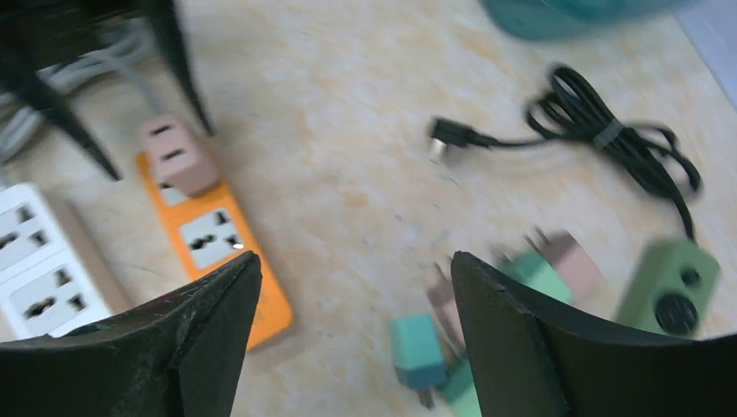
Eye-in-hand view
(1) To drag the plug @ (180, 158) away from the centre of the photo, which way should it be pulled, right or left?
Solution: Left.
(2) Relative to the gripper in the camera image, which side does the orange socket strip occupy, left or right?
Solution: Left.
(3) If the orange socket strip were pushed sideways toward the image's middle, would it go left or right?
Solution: Right.
